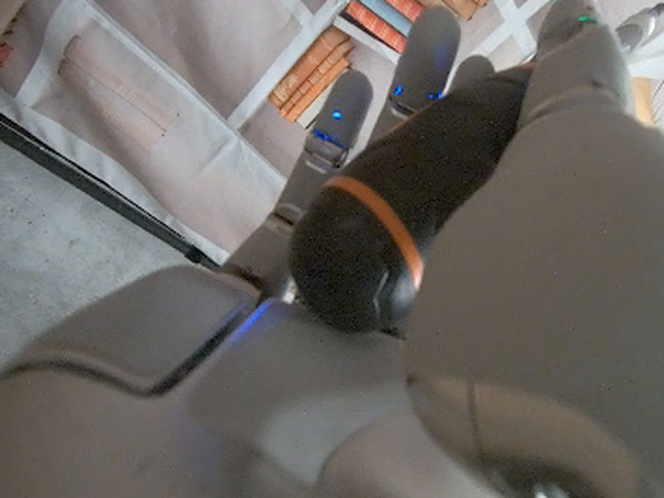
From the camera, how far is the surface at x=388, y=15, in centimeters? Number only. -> 48.2
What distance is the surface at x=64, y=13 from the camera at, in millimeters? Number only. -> 531
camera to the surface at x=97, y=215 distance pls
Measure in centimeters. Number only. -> 71.8
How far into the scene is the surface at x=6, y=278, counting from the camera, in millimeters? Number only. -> 646
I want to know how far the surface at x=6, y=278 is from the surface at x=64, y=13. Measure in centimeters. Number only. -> 33.3
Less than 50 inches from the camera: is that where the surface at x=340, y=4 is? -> Yes
